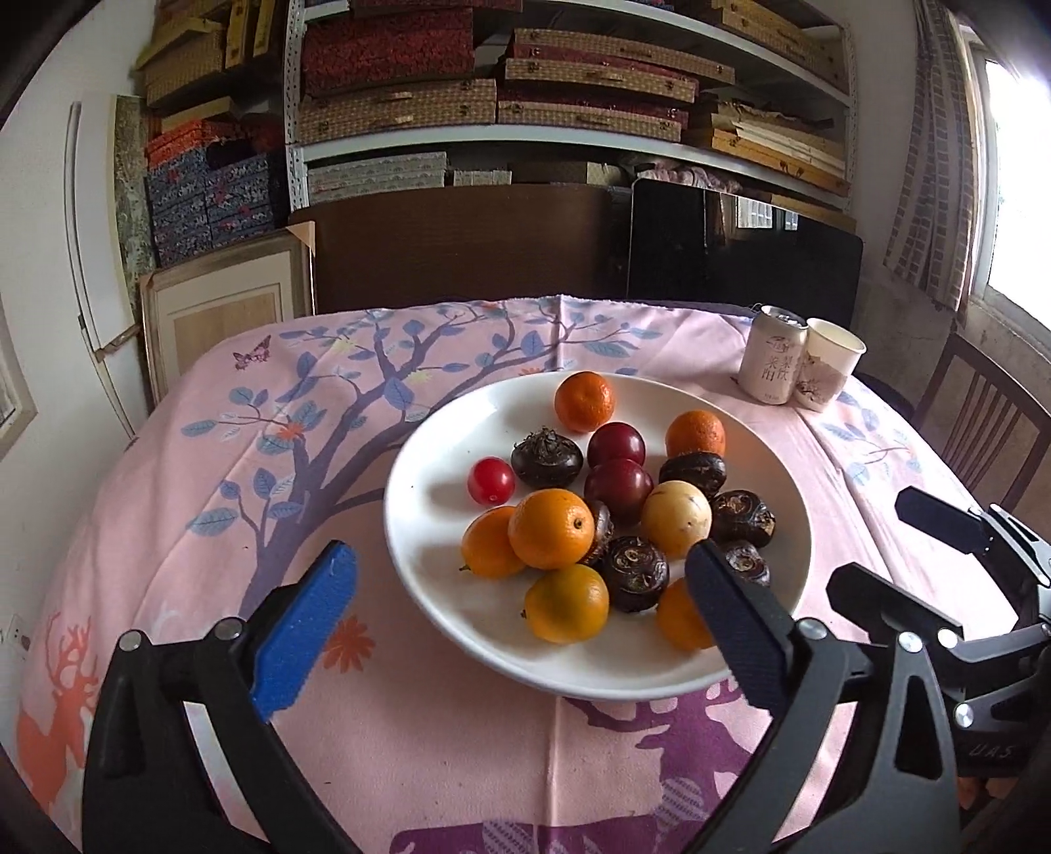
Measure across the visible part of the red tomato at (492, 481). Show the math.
True size ~ 2.8 cm
Edge pixels: (467, 481), (515, 481)
Size in the image = 515 - 467 = 48 px
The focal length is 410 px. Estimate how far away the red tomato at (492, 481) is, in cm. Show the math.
Depth = focal length * true size / size in the image = 410 * 2.8 / 48 = 23.9 cm
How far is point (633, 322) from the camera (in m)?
0.491
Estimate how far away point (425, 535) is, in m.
0.211
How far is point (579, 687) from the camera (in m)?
0.129
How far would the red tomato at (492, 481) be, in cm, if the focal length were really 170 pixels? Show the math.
Depth = focal length * true size / size in the image = 170 * 2.8 / 48 = 9.9 cm
